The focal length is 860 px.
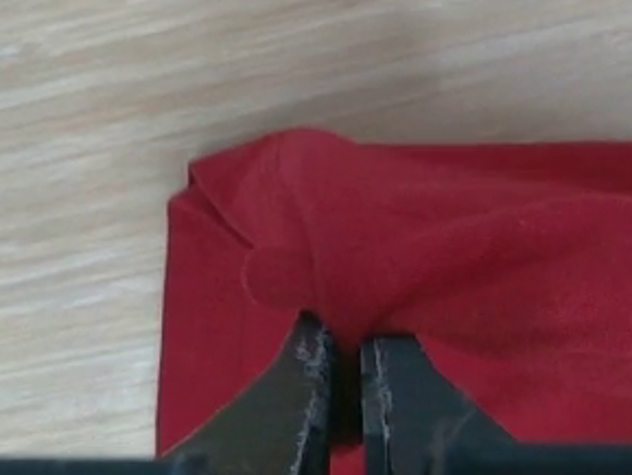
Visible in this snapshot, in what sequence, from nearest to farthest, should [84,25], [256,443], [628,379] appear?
[256,443] → [628,379] → [84,25]

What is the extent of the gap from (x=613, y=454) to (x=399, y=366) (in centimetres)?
7.3

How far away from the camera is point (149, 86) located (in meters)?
0.25

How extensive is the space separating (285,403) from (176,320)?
0.16 meters

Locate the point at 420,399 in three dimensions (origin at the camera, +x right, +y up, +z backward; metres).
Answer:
(0.012, -0.018, -0.095)

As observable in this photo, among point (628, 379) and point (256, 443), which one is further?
point (628, 379)

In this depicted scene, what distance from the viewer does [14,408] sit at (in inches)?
10.61

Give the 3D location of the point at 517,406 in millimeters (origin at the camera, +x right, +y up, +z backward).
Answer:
(55, -46, -235)

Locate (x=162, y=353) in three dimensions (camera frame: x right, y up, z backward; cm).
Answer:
(-4.4, -3.4, -25.6)

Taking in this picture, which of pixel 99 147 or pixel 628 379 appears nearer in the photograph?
pixel 628 379

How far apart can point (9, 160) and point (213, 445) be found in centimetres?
19.3

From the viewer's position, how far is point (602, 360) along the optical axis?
0.22 m

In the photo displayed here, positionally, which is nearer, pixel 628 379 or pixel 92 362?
pixel 628 379

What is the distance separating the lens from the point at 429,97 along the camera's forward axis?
0.784 ft

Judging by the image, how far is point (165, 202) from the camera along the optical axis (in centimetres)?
25.3

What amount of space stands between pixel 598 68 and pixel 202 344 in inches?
5.39

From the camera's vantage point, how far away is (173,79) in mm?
246

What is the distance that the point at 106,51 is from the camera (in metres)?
0.25

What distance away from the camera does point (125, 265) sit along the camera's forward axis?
25.8cm

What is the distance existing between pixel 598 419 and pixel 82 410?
0.501 ft

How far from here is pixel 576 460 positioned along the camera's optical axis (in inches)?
1.33

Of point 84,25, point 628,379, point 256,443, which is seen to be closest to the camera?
point 256,443

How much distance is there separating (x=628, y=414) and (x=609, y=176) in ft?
0.22
